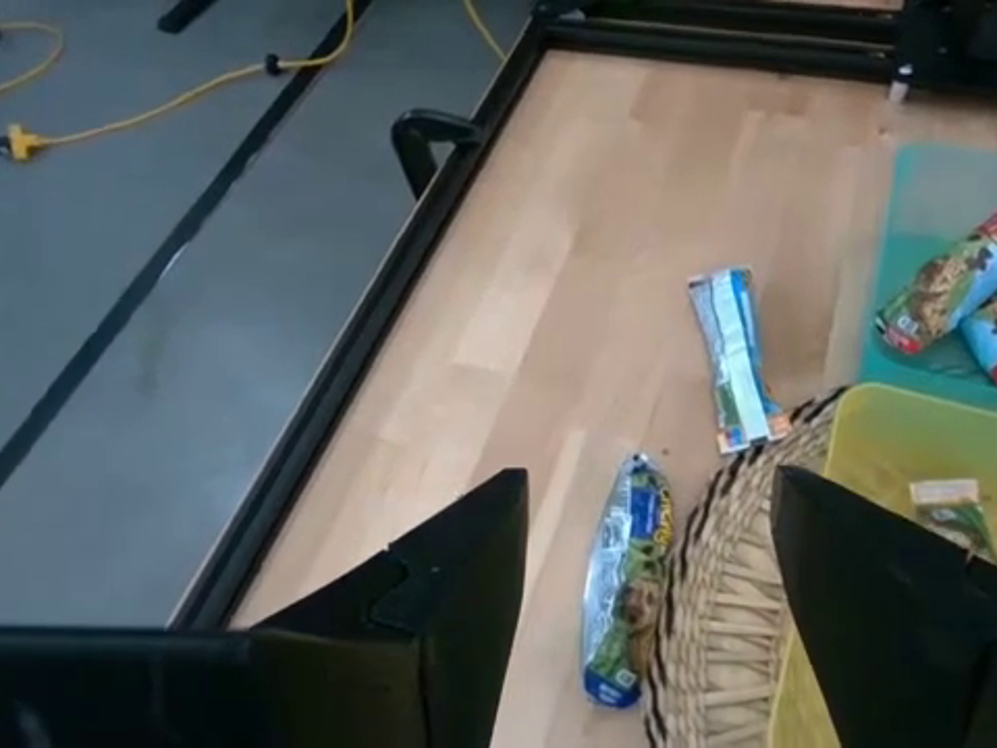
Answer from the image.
Should someone behind the camera, looking the same way, grab the blue-white bar at (734,358) with their left or right hand if they want to reach across their body?
A) right B) left
-> B
Sweeping your gaze down the frame from its upper edge, which would you notice first, the blue-white bar at (734,358) or the silvery-green bar at (622,582)?
A) the silvery-green bar B) the blue-white bar
-> B
Once the photo is flipped top to bottom, which side of the frame holds the blue-white bar at (734,358), left or right?
A) right B) left
-> A
